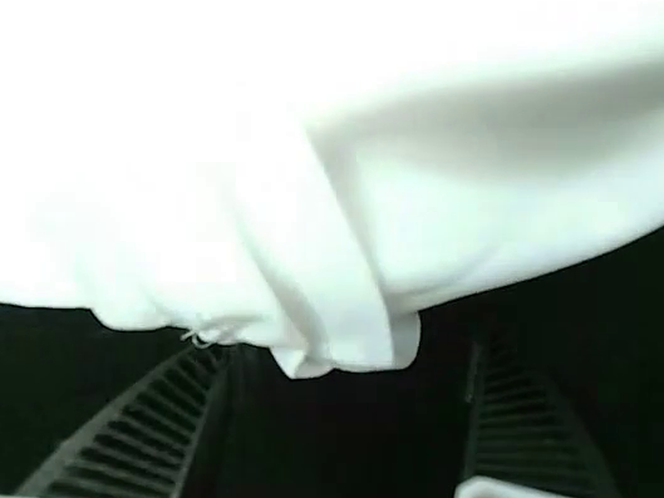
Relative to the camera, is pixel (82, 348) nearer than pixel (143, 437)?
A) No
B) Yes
A) No
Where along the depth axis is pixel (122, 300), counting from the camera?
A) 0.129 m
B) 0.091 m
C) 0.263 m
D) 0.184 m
A) 0.129 m
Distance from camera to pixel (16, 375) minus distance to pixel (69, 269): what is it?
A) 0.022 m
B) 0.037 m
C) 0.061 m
A) 0.022 m
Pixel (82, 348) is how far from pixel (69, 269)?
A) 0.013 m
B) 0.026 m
B) 0.026 m
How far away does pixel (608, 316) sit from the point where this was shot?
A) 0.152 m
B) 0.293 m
A) 0.152 m
